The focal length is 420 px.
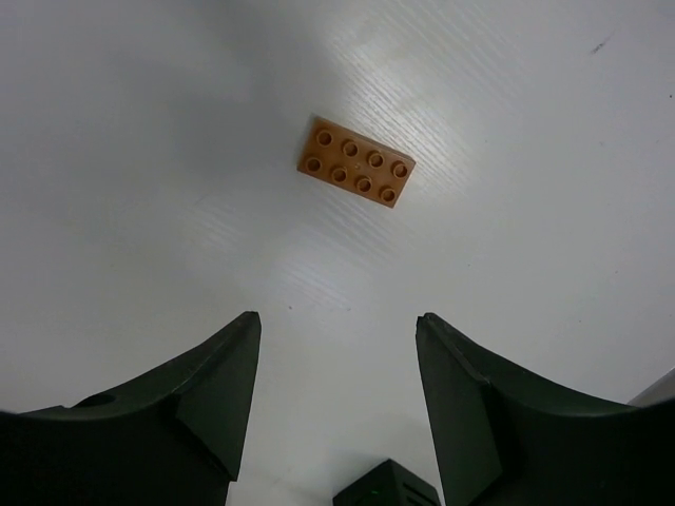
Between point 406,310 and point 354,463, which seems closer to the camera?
point 406,310

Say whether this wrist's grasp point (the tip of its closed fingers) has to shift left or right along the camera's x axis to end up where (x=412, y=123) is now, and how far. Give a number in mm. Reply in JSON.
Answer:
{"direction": "right", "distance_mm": 42}

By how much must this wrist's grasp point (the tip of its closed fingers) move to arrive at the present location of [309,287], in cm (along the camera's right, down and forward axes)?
(-2.2, -0.2, 13.6)

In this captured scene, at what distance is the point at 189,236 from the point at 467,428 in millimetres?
215

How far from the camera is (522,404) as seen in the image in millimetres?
66

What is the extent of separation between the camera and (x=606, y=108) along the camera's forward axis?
249mm

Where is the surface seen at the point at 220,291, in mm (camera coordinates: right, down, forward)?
(-84, 22, 279)

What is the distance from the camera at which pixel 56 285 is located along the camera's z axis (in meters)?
0.26

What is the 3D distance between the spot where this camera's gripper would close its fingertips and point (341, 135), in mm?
125

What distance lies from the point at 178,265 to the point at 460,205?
186 millimetres

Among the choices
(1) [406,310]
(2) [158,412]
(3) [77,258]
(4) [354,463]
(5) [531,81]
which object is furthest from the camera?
(4) [354,463]

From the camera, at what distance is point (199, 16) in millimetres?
205

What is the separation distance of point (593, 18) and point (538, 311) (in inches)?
7.70

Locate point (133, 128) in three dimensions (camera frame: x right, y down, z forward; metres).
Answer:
(-0.116, -0.071, 0.226)

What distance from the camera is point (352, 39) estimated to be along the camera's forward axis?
0.22 m

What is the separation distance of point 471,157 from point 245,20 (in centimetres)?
14.9

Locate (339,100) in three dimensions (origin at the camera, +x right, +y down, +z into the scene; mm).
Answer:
(-3, -88, 231)

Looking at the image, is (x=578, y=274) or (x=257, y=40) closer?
(x=257, y=40)

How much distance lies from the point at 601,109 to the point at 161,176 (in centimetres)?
26.5

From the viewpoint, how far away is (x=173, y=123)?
0.23 metres

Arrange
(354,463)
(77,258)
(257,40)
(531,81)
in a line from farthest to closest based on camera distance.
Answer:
(354,463)
(77,258)
(531,81)
(257,40)

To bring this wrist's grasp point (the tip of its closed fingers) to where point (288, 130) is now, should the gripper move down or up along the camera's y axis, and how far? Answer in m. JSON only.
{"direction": "up", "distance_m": 0.094}

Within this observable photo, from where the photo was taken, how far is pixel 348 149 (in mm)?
238

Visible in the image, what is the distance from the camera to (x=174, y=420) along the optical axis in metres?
0.07

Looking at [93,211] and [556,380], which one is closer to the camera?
[93,211]

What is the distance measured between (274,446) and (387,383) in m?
0.12

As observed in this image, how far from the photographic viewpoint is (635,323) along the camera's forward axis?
0.33 metres
